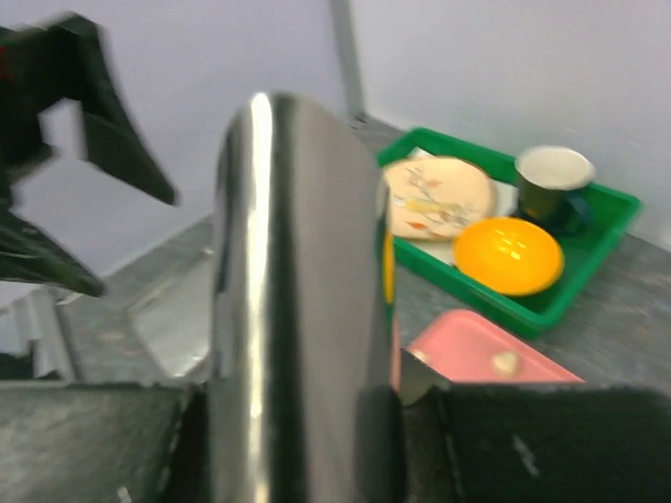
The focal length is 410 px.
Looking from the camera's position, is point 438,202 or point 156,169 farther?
point 438,202

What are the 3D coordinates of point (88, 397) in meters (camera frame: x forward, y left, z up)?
(0.033, 0.020, -0.012)

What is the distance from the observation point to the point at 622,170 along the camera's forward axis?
1.808 feet

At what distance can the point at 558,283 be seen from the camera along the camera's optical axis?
510 mm

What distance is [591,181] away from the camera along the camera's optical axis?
0.594 metres

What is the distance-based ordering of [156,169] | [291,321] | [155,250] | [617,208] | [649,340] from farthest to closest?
[155,250] → [617,208] → [649,340] → [156,169] → [291,321]

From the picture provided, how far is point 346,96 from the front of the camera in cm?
92.0

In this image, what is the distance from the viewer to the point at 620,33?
0.463m

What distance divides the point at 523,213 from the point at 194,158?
1.896ft

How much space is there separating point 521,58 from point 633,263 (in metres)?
0.318

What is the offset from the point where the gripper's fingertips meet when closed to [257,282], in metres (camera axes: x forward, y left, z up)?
(-0.083, 0.010, 0.016)

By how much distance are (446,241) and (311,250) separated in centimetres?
54.0

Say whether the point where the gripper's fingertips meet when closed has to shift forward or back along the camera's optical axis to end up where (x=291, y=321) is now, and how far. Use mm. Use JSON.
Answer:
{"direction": "back", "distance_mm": 86}

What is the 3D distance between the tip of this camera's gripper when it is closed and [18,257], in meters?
0.181

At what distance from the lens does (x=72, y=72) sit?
0.249 meters

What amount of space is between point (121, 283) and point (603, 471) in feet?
2.503

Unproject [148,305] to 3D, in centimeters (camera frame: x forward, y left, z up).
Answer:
(64.2, 29.2, -8.4)

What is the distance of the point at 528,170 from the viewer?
1.705 ft

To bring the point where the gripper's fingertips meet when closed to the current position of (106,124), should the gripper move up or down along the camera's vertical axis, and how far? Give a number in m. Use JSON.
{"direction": "up", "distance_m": 0.105}

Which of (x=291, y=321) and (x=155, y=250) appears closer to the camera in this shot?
(x=291, y=321)

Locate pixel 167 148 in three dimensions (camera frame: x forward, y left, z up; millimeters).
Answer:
(729, 298, 186)

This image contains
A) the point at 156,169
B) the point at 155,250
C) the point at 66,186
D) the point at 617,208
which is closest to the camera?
the point at 156,169

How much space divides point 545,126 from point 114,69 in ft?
2.159

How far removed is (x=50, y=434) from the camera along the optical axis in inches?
1.23

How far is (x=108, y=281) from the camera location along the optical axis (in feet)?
2.294

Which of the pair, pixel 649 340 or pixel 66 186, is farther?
pixel 66 186

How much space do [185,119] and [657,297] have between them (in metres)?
0.753
